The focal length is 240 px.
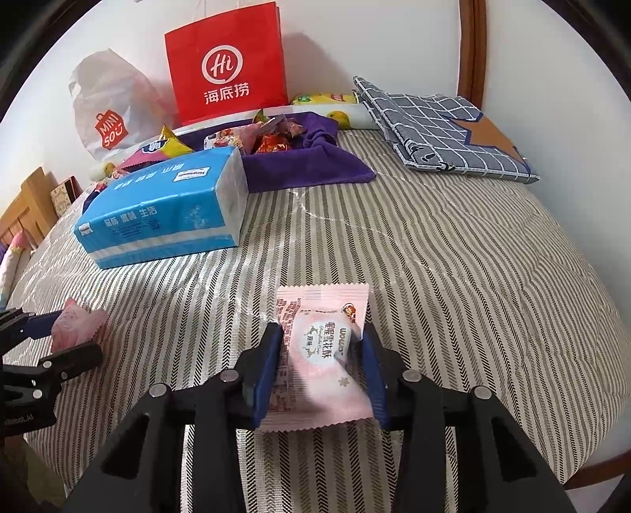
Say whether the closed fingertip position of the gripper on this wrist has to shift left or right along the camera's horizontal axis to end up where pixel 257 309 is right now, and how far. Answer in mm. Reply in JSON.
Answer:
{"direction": "left", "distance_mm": 39}

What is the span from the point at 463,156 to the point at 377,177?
13.3 cm

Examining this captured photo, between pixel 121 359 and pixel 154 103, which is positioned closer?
pixel 121 359

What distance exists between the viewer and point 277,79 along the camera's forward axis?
1.138 ft

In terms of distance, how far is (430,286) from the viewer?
147mm

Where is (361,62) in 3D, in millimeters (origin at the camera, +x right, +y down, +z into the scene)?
(98, -486, 416)

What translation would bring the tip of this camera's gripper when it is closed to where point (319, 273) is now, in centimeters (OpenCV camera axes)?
(-0.2, -3.3, 2.8)

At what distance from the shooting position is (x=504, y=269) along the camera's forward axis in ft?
0.50

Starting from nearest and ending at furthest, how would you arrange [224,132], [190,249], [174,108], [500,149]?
[190,249], [224,132], [500,149], [174,108]

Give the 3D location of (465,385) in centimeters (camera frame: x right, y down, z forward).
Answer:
(7.8, 6.2, 10.2)

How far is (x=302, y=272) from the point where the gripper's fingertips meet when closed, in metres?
0.05

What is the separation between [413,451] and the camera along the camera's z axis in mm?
45

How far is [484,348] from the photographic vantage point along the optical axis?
11.4cm

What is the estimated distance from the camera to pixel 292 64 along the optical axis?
41.4 cm

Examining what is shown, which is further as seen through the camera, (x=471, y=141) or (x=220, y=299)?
(x=471, y=141)

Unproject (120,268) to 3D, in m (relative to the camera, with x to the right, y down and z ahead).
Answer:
(-0.183, 0.000, 0.168)

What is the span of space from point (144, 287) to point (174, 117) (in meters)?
0.48

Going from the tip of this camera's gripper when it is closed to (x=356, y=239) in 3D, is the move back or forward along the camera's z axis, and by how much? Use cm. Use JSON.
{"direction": "forward", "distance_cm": 5.2}

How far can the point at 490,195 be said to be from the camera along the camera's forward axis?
0.23 m

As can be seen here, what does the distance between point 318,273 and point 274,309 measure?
38 millimetres

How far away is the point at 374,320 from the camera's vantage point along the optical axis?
0.13 m

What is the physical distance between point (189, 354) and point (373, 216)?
17.2 cm

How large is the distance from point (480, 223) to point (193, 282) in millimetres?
251

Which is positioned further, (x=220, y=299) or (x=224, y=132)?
(x=224, y=132)

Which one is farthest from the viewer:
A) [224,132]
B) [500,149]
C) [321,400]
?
[500,149]

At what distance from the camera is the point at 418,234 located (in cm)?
18.5
